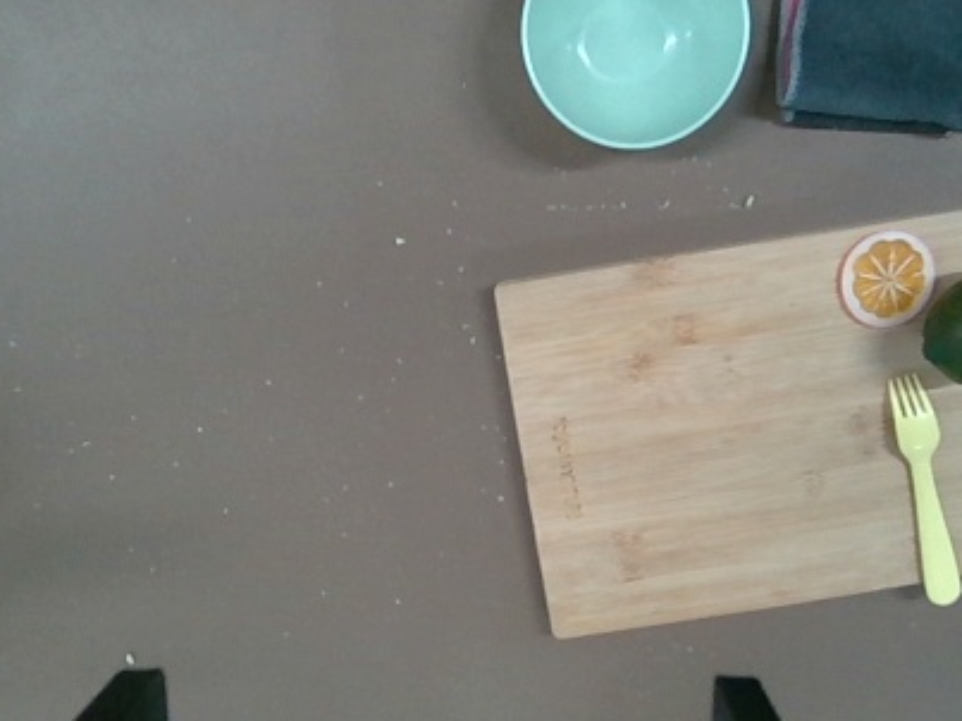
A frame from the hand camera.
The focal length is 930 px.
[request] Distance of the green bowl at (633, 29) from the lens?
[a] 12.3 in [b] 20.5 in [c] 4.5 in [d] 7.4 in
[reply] b
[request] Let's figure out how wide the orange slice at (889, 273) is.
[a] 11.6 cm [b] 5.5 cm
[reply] b
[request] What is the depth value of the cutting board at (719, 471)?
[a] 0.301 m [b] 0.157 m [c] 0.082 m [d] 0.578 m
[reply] d
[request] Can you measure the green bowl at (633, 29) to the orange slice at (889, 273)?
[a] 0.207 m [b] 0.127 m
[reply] a
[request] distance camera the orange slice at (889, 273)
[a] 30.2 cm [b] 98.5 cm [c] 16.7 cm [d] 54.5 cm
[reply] d
